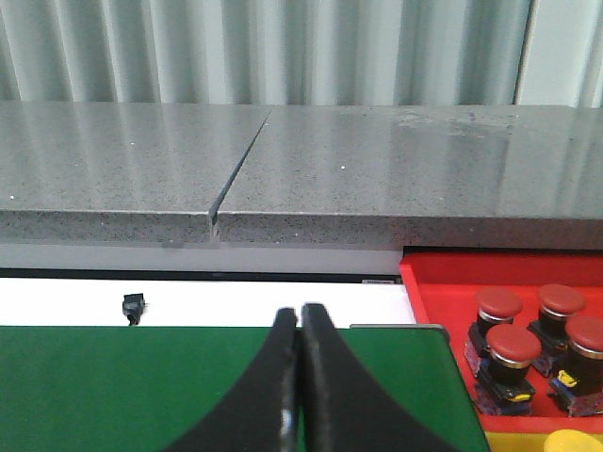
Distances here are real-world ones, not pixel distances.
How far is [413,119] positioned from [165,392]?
755 millimetres

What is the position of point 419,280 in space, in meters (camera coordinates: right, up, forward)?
(0.143, -0.077, 0.550)

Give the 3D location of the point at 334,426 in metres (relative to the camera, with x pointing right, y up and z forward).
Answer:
(0.005, -0.030, 0.066)

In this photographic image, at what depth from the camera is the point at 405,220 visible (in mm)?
512

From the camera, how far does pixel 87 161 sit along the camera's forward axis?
2.251ft

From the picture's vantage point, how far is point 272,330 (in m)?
0.098

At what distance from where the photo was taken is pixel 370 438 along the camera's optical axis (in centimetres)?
6.2

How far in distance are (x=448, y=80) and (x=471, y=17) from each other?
13.1cm

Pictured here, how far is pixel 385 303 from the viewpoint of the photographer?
0.522m

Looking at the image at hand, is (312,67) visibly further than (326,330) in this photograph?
Yes

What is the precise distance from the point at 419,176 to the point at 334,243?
171 millimetres

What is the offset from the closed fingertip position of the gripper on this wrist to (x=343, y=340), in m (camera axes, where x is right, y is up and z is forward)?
(0.006, 0.007, -0.025)

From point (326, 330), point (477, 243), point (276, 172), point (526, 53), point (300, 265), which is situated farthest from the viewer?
point (526, 53)

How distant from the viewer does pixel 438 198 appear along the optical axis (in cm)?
55.2

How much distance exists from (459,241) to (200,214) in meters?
0.291

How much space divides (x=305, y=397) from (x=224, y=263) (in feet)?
1.575

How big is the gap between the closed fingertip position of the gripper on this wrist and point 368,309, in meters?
0.410

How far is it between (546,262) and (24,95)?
1.149 meters

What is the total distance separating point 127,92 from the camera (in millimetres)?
1110

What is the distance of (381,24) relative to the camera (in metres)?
0.994

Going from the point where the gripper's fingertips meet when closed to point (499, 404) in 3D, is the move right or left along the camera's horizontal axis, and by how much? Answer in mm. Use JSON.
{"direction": "right", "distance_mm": 149}

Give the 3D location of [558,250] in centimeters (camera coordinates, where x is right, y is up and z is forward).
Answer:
(29.3, -4.0, 52.9)

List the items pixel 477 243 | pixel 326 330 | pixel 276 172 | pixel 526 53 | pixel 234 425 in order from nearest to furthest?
pixel 234 425 < pixel 326 330 < pixel 477 243 < pixel 276 172 < pixel 526 53

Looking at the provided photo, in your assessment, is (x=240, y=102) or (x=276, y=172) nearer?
(x=276, y=172)

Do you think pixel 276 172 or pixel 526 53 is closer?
pixel 276 172

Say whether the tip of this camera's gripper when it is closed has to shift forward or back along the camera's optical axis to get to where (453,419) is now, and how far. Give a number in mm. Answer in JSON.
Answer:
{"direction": "forward", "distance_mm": 179}

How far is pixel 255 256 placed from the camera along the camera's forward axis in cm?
55.7
